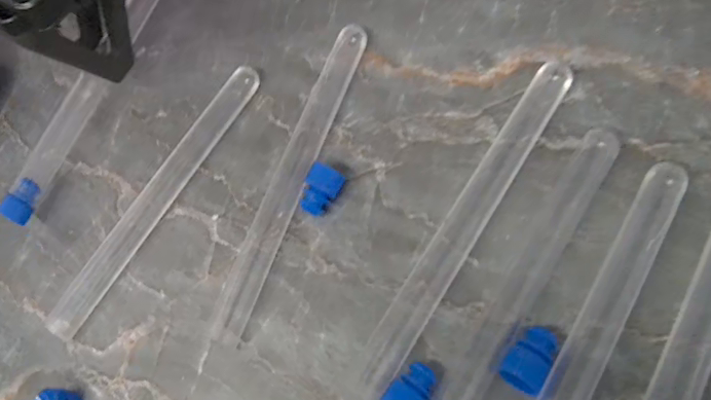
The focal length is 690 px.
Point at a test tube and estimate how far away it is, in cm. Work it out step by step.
Pixel: (127, 237)
Edge pixels: (54, 334), (252, 68)
Span in pixels = √((252 - 54)² + (334 - 68)²) = 332 px
Actual span ≈ 15.5 cm
Depth = focal length · actual span / span in pixels = 690 · 15.5 / 332 = 32.2 cm
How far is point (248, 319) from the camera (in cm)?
30.0
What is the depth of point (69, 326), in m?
0.332
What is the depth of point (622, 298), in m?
0.249
